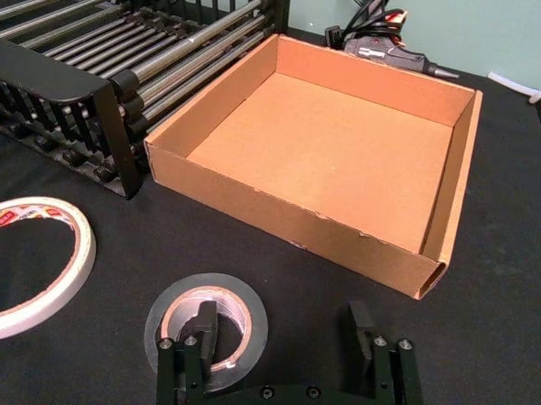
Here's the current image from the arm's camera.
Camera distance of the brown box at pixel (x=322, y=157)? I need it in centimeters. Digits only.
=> 29.4
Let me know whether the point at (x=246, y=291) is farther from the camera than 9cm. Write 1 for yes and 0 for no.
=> 1
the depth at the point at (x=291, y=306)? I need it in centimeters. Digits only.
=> 20.6
